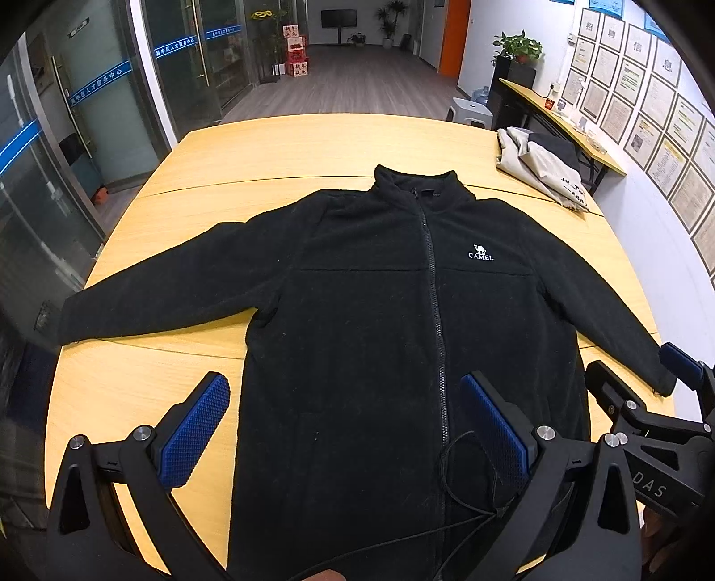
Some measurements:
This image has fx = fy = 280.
**What's the range from the camera to the wooden table at x=277, y=148?
A. 30.4 centimetres B. 63.8 centimetres C. 14.4 centimetres D. 134.1 centimetres**
B

**How much farther off is the crumpled grey garment at x=543, y=168 than the black fleece jacket at x=371, y=304?
A. 28.6 centimetres B. 11.4 centimetres C. 45.2 centimetres D. 18.0 centimetres**
D

**What depth would a depth sensor at the camera report for the spot at pixel x=146, y=228?
A. 102.3 centimetres B. 49.1 centimetres**
B

**When you look at this picture and think about how far things are from the camera, which would you say is nearer, the spot at pixel x=370, y=427 or the spot at pixel x=443, y=125?
A. the spot at pixel x=443, y=125 B. the spot at pixel x=370, y=427**
B

**Measured from the camera, is the spot at pixel x=160, y=148 farther than the spot at pixel x=454, y=204?
A. No B. Yes**
B

**Out of the spot at pixel x=262, y=477 and the spot at pixel x=359, y=351, which is closer in?
A. the spot at pixel x=359, y=351 B. the spot at pixel x=262, y=477**
B

